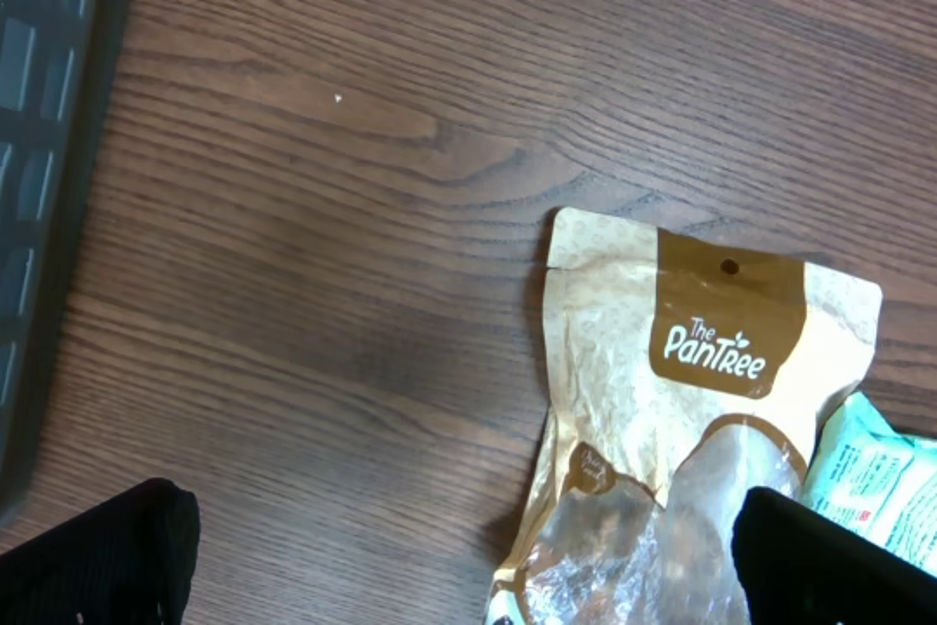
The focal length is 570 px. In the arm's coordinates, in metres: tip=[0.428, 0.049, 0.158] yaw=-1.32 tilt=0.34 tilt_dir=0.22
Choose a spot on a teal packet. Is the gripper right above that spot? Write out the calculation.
Teal packet: pixel (910, 488)
Spot straight below the gripper: (452, 346)
Gap right in the image ≈ 0.198 m
Gap up in the image ≈ -0.055 m
Image right, in the arm's axes = (cos(yaw), sin(yaw)) = (cos(-1.32), sin(-1.32)) = (0.248, -0.969)
Image up, in the arm's axes = (-sin(yaw), cos(yaw)) = (0.969, 0.248)
Move = gap right × image right + gap up × image up = 0.198 × (0.248, -0.969) + (-0.055) × (0.969, 0.248) = (-0.004, -0.206) m
Target = tip + move = (0.428, 0.049) + (-0.004, -0.206) = (0.424, -0.157) m
Length of the move = √((-0.004)² + (-0.206)²) = 0.206 m
Lined up (within 0.02 m)? 0.206 ≥ 0.02, so no
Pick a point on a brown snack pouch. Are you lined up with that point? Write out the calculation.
Brown snack pouch: pixel (712, 337)
Spot straight below the gripper: (452, 346)
Gap right in the image ≈ 0.105 m
Gap up in the image ≈ 0.010 m
Image right, in the arm's axes = (cos(yaw), sin(yaw)) = (cos(-1.32), sin(-1.32)) = (0.248, -0.969)
Image up, in the arm's axes = (-sin(yaw), cos(yaw)) = (0.969, 0.248)
Move = gap right × image right + gap up × image up = 0.105 × (0.248, -0.969) + 0.010 × (0.969, 0.248) = (0.036, -0.099) m
Target = tip + move = (0.428, 0.049) + (0.036, -0.099) = (0.464, -0.050) m
Length of the move = √(0.036² + (-0.099)²) = 0.105 m
Lined up (within 0.02 m)? 0.105 ≥ 0.02, so no
